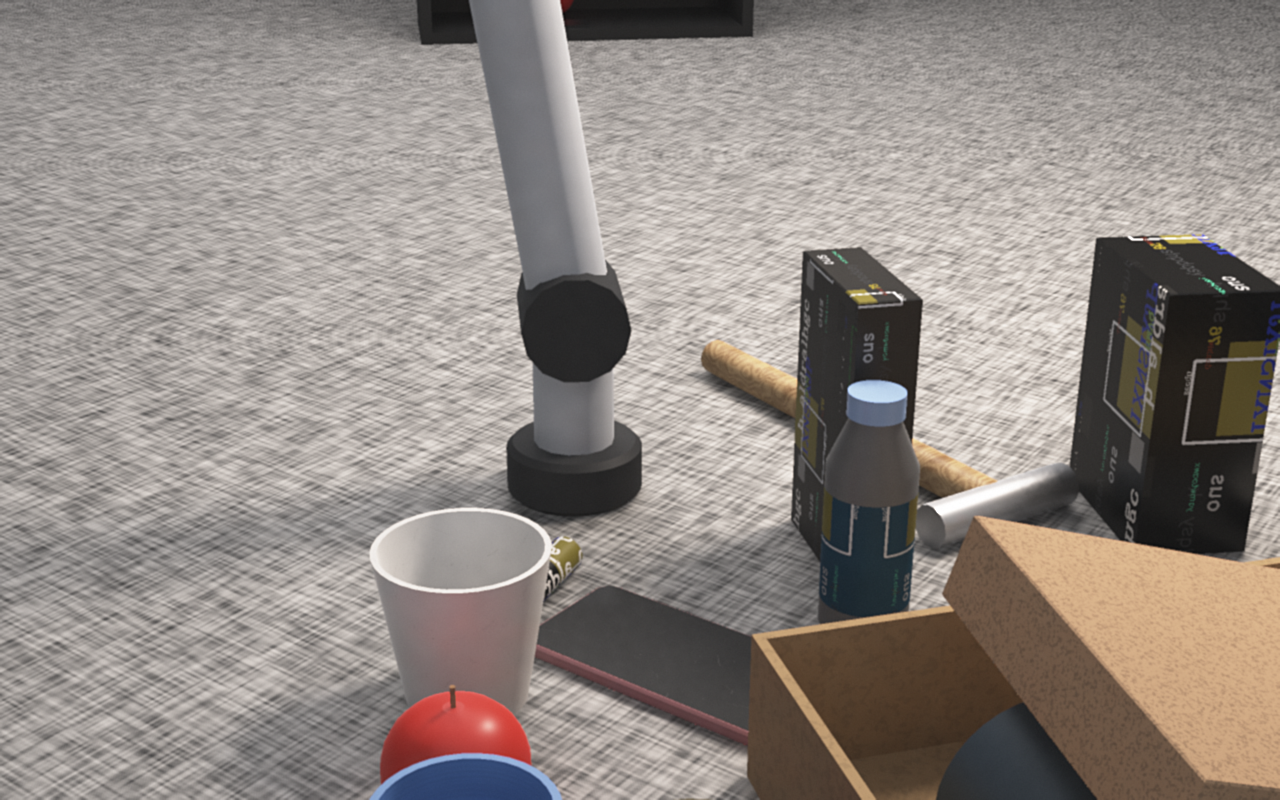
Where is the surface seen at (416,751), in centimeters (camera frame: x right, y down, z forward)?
(-9.3, 14.6, 66.6)

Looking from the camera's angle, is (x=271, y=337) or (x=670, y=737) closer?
(x=670, y=737)

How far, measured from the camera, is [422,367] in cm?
121.0

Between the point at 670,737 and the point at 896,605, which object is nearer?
the point at 670,737

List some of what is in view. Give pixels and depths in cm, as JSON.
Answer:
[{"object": "box", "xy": [1174, 391], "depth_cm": 89.4}, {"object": "cup", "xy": [465, 621], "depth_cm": 73.6}]

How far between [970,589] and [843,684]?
0.096 meters

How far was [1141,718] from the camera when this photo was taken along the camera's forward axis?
0.541m

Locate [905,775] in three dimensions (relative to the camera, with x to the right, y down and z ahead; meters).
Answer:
(0.121, 0.171, 0.732)

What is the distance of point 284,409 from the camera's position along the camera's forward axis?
1.134m

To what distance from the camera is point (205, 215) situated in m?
1.588

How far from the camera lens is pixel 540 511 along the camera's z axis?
0.983 m

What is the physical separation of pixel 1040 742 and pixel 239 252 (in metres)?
1.044

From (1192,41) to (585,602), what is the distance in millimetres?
1988

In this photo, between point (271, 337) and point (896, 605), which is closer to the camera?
point (896, 605)

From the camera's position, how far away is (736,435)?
1094 mm

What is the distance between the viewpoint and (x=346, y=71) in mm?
2266

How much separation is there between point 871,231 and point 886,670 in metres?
0.871

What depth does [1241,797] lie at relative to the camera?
51.4 cm
